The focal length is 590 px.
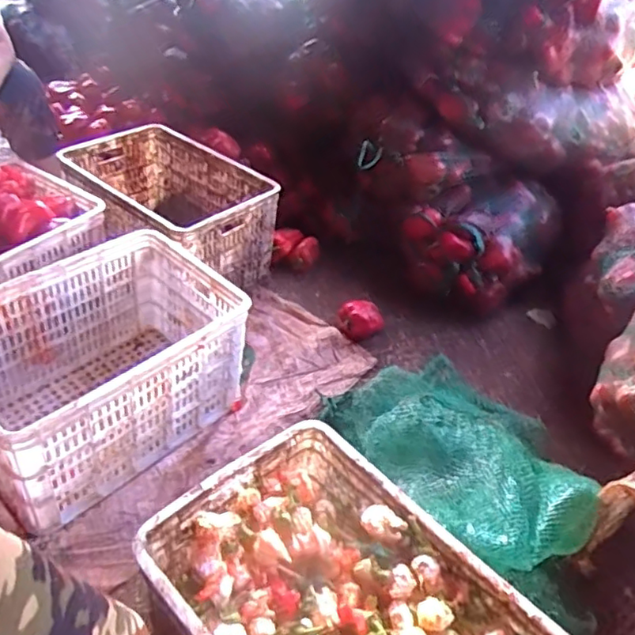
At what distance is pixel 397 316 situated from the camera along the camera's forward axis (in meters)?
1.594

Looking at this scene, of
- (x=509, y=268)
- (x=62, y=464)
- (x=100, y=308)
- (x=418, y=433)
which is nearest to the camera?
(x=62, y=464)

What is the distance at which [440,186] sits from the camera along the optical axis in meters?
1.603

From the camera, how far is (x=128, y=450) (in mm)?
1101

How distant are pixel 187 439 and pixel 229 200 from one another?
2.412ft

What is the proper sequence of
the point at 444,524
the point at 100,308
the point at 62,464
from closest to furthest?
1. the point at 444,524
2. the point at 62,464
3. the point at 100,308

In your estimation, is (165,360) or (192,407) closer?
(165,360)

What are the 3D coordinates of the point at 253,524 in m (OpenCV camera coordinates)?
(-0.095, 0.306, 0.872)

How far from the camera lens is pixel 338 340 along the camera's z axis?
1466mm

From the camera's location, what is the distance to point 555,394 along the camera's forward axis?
145.0cm

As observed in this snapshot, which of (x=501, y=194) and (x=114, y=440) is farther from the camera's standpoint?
(x=501, y=194)

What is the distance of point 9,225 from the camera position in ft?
4.371

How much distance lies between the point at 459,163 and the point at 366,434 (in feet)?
2.637

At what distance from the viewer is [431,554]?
2.730ft

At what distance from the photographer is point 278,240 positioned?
166.0 centimetres

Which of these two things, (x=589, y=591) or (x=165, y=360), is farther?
(x=589, y=591)

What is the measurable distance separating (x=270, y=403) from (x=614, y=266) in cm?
75.4

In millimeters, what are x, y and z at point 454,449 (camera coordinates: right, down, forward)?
(245, 237, 1073)

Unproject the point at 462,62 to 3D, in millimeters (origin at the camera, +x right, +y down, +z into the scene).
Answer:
(357, -630, 1463)

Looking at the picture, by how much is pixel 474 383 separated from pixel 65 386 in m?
0.946

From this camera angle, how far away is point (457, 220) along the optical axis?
5.095 feet

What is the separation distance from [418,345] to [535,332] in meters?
0.340

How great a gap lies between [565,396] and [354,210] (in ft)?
2.478
